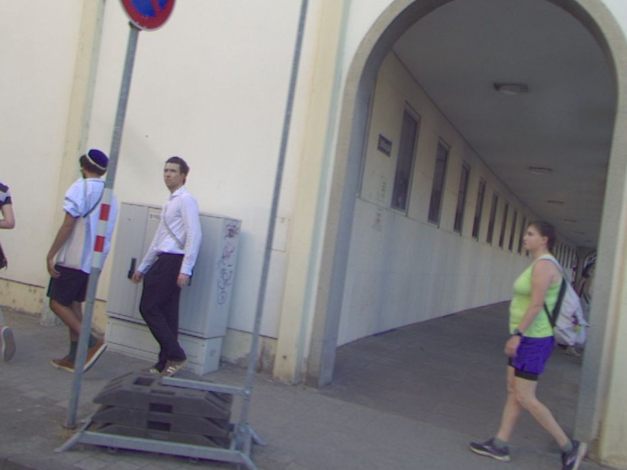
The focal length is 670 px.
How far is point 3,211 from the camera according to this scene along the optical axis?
18.2 ft

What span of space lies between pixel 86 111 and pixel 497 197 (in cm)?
1560

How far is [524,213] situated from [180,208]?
23596 millimetres

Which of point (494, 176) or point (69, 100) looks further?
point (494, 176)

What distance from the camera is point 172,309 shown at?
570 centimetres

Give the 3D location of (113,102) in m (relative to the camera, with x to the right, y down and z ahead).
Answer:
(-2.15, -1.37, 7.07)

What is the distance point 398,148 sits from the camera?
978cm

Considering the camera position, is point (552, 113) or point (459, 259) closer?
point (552, 113)

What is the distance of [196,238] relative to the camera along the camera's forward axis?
5.51 m

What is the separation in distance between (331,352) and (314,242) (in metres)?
1.01

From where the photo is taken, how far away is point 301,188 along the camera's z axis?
618cm

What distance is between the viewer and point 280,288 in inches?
243

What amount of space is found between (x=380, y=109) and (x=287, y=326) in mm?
3638

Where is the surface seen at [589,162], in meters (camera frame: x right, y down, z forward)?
(6.10, -1.55, 15.09)

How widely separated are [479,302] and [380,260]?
10870 millimetres

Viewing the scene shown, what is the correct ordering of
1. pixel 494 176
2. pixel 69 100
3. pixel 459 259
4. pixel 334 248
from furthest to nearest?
pixel 494 176, pixel 459 259, pixel 69 100, pixel 334 248

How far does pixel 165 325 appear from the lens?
18.1 feet

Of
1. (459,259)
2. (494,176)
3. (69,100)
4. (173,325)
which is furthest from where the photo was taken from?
(494,176)

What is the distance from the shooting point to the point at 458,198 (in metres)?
14.7

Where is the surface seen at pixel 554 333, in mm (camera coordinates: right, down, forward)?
(1691, 667, 4780)

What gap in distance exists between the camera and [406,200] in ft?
35.1

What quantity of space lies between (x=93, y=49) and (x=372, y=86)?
10.1ft

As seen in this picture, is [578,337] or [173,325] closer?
[578,337]
